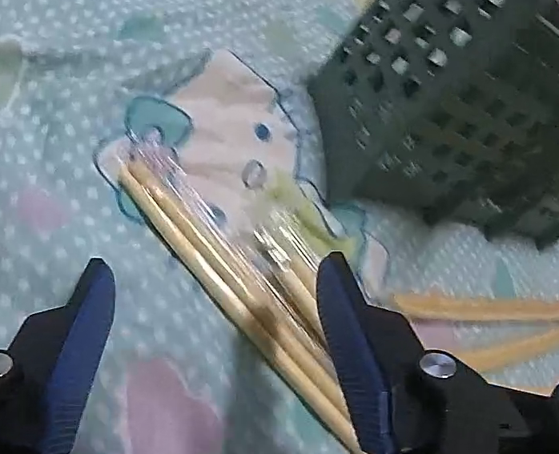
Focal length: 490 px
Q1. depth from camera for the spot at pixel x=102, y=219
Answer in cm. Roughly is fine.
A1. Approximately 14 cm.

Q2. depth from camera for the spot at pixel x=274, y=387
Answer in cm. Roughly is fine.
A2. Approximately 15 cm.

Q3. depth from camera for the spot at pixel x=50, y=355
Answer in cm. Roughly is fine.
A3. Approximately 8 cm.

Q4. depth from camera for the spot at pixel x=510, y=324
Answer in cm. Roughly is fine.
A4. Approximately 23 cm.

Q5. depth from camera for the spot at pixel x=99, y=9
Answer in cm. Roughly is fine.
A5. Approximately 17 cm.

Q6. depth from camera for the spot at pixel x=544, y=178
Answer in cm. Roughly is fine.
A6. Approximately 21 cm.

